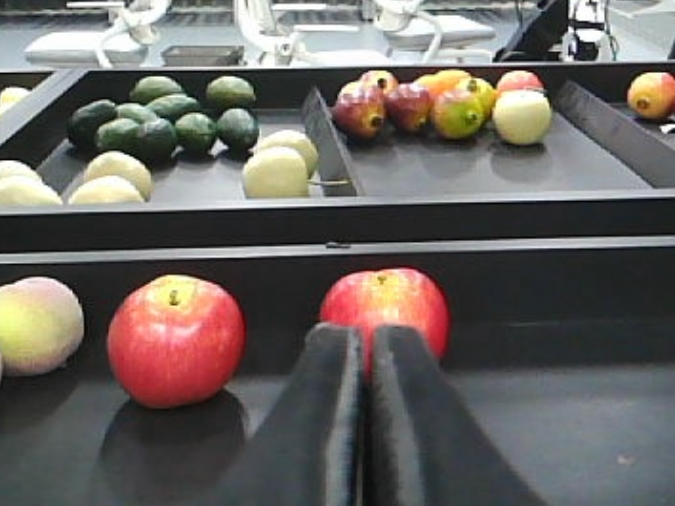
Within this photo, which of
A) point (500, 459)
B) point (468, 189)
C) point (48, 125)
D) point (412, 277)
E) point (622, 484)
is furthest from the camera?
point (48, 125)

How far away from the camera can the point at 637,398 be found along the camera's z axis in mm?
709

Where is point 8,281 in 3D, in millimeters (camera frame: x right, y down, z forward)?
(-273, 23, 801)

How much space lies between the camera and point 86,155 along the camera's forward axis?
1317 millimetres

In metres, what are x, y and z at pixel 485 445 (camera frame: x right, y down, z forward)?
(0.014, 0.018, 0.089)

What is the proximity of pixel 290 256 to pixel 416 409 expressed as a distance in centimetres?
70.2

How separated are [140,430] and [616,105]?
110.7cm

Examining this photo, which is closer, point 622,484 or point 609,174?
point 622,484

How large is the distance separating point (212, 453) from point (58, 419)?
0.411ft

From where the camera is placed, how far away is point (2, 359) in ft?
2.405

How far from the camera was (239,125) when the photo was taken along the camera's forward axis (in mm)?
1301

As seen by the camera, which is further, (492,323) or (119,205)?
(119,205)

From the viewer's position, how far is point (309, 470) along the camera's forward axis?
8.4 centimetres

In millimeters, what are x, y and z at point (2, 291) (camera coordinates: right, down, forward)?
(-259, 28, 750)

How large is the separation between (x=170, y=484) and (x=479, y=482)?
57.1 centimetres

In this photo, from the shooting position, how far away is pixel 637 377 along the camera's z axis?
0.736 metres

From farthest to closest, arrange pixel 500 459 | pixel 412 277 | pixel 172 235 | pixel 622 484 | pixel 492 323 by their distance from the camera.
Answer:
pixel 172 235 → pixel 492 323 → pixel 412 277 → pixel 622 484 → pixel 500 459

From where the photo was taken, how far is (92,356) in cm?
78.9

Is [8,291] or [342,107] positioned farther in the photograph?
[342,107]

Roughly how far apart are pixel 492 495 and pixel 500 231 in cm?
84.6

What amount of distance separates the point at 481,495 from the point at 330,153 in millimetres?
1122

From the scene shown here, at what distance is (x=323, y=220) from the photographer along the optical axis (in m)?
0.905

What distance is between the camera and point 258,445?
88 mm
